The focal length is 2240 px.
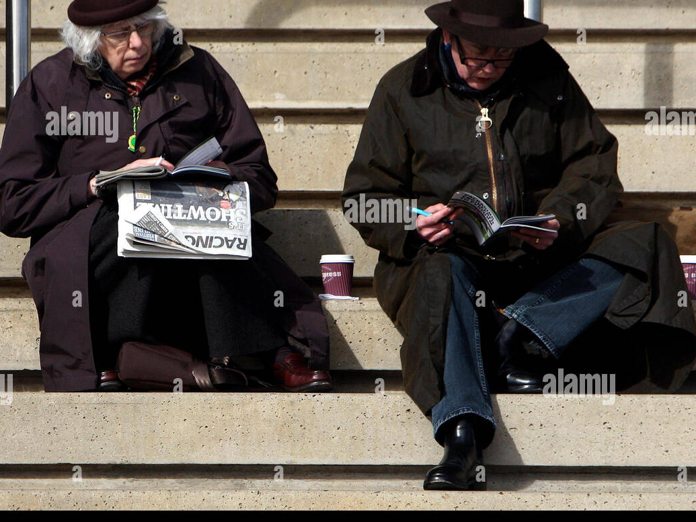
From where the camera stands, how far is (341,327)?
668cm

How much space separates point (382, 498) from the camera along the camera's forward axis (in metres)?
5.54

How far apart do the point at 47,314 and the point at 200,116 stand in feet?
3.40

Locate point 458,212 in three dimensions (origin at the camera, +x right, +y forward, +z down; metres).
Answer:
(0.30, 6.14, -0.13)

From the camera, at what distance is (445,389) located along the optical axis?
5.80 m

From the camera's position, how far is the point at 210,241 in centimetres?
618

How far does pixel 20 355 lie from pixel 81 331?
58 cm

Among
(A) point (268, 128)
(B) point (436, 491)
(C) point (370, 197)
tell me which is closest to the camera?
(B) point (436, 491)

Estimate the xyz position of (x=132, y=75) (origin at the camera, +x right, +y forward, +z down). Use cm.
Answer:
(-67, 693, -57)

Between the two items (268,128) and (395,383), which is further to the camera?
(268,128)

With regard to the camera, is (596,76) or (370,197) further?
(596,76)

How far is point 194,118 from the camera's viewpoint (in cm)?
698

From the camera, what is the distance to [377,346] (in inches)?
263

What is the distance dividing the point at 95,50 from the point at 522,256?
146 centimetres

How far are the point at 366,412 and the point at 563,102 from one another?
53.3 inches

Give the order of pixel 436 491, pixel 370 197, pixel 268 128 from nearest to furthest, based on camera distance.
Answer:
pixel 436 491 < pixel 370 197 < pixel 268 128

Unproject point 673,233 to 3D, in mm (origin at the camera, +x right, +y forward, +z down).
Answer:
(1062, 7293, -91)

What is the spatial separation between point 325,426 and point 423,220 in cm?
66

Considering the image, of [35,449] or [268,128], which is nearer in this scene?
[35,449]

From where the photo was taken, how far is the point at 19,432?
6.02m

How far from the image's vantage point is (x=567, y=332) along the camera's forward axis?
6.09m

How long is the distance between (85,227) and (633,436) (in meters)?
1.65

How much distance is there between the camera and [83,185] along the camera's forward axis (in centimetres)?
644
